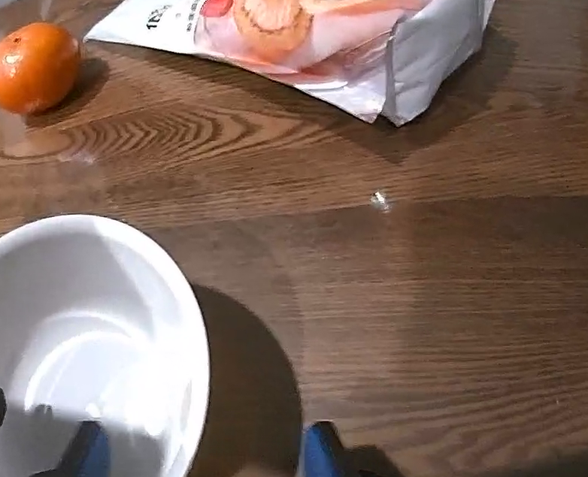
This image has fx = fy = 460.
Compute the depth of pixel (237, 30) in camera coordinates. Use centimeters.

19.8 centimeters or so.

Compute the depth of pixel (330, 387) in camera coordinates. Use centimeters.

14.8 centimeters or so.

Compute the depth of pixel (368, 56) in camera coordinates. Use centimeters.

16.4 centimeters or so.

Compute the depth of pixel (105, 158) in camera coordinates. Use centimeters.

21.7 centimeters or so.

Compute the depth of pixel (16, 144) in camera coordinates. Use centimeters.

23.8 centimeters or so.

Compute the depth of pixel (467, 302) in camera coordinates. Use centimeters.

15.8 centimeters or so.

